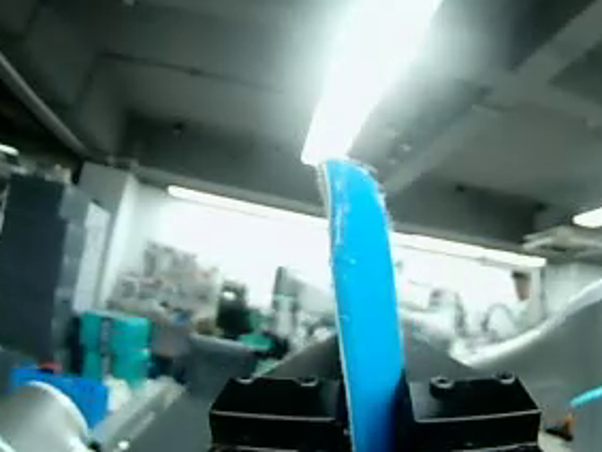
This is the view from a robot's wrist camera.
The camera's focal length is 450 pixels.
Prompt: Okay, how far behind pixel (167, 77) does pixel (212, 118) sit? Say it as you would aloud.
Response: fifty-seven centimetres

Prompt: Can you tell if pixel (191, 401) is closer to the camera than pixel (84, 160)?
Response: yes

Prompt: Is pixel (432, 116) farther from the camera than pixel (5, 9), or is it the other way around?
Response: pixel (432, 116)

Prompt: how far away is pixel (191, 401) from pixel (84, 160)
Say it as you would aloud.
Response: three hundred sixty-eight centimetres

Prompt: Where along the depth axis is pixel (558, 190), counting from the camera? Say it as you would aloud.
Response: three hundred seventy-nine centimetres

